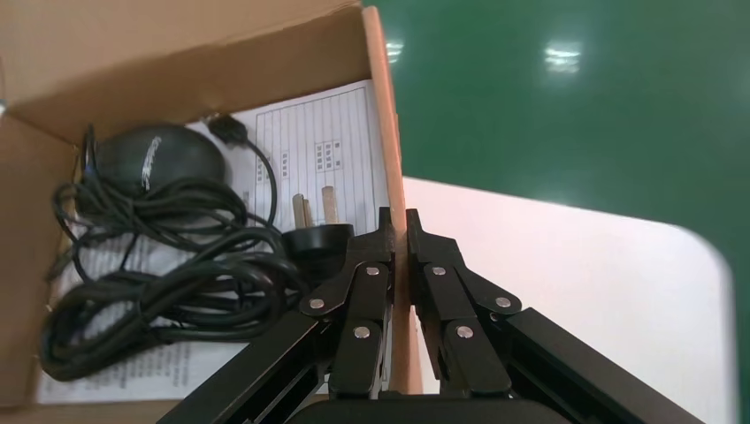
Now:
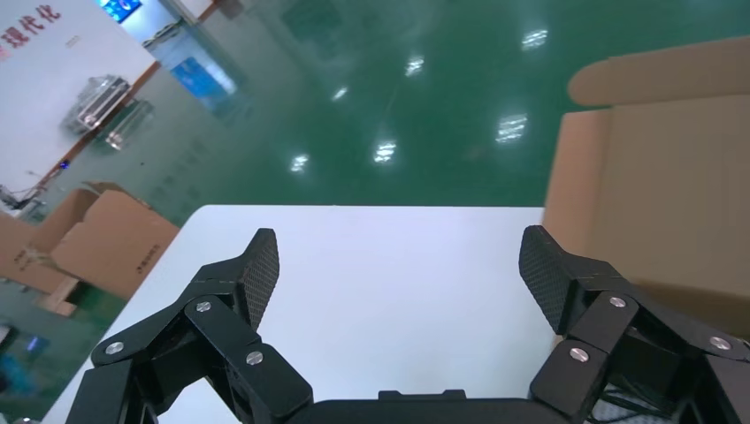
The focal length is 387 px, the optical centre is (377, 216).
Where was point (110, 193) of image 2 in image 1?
out of view
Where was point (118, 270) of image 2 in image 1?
out of view
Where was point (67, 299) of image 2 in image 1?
out of view
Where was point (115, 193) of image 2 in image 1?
out of view
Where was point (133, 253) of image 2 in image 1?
out of view
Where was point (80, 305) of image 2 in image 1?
out of view
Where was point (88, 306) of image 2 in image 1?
out of view
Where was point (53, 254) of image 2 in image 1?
out of view
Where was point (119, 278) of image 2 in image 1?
out of view
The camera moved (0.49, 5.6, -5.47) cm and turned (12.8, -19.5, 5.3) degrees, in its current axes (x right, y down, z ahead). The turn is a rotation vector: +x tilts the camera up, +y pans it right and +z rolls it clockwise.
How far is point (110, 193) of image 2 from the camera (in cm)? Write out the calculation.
Same point in image 1: out of view, so can't triangulate
Depth by eye ≈ 118.2 cm
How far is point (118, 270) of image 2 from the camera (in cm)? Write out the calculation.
Same point in image 1: out of view, so can't triangulate
Depth by eye ≈ 122.1 cm
